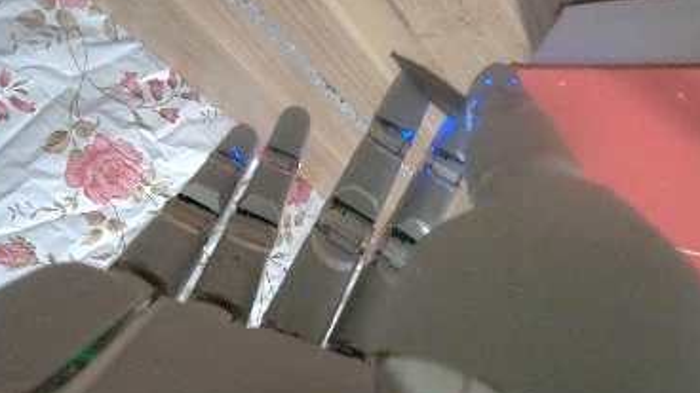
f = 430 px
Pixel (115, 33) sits 48.8 centimetres from the camera.
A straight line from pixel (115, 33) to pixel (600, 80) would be 50.5 centimetres long.
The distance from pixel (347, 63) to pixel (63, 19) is 35.1 centimetres.
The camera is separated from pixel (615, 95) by 17.1 centimetres.
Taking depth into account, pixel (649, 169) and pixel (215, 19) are 31.6 centimetres apart.
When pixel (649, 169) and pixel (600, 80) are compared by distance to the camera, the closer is pixel (600, 80).
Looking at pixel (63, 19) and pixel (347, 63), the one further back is pixel (63, 19).
